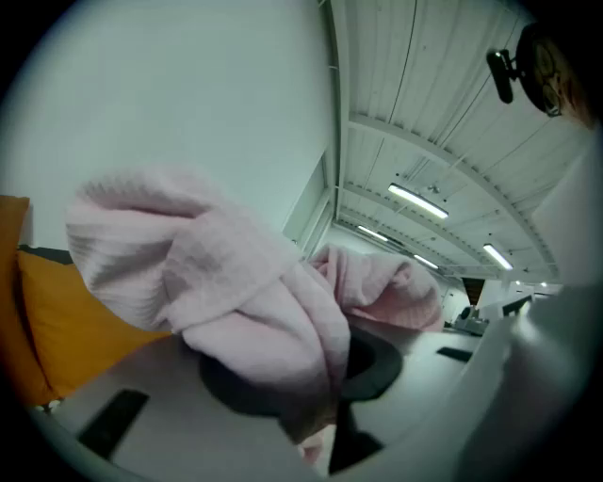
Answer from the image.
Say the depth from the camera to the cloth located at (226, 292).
Somewhere near 2.2 in.

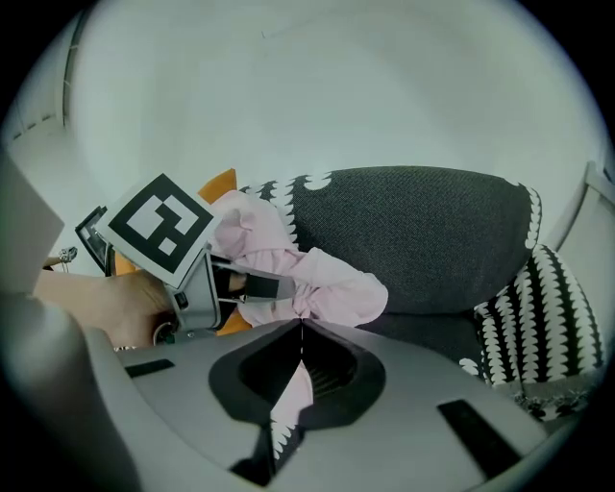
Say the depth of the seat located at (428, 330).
Somewhere near 9.6 in.

